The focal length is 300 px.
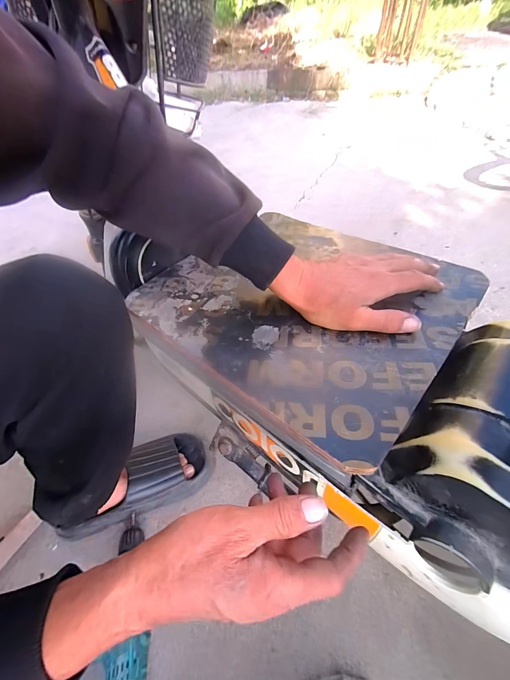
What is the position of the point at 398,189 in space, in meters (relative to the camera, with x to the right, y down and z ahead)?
(0.615, -0.646, 1.277)

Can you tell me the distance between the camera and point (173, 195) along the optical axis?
0.861ft

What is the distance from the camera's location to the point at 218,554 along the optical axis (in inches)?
6.93

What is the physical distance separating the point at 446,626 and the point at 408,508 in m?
0.34

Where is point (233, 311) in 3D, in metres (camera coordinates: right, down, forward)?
(-0.025, -0.034, 0.349)

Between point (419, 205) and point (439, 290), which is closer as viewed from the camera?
point (439, 290)

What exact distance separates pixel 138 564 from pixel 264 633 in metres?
0.38

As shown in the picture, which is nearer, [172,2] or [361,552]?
[361,552]

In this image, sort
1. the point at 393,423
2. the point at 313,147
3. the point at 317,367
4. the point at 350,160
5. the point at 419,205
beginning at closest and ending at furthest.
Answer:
1. the point at 393,423
2. the point at 317,367
3. the point at 419,205
4. the point at 350,160
5. the point at 313,147

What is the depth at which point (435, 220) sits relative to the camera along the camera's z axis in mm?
1125

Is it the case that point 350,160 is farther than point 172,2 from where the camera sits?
Yes

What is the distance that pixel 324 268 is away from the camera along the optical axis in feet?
1.03

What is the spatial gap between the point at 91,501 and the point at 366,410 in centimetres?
39.9

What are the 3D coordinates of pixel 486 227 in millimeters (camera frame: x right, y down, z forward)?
(810, -397, 1045)

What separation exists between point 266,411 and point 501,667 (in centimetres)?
48.3

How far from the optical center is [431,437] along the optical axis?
22.4 cm

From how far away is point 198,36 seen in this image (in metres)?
0.43

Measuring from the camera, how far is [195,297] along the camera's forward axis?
373 mm

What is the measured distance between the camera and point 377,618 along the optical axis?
0.42 meters

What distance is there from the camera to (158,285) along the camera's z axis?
0.40 m

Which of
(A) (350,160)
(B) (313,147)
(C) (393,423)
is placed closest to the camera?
(C) (393,423)

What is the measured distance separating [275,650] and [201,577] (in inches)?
14.75

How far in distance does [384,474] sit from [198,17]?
61.7 centimetres
